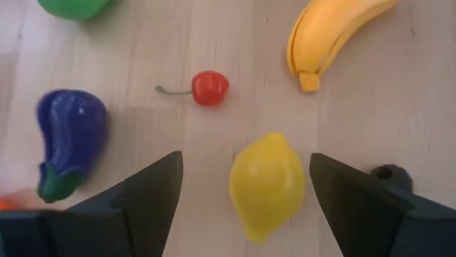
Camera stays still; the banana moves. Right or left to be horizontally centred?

left

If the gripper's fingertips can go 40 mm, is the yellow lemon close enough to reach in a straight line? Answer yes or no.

yes

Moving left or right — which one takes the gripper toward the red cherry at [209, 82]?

left

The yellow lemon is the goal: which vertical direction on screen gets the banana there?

down

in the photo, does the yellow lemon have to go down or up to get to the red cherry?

up

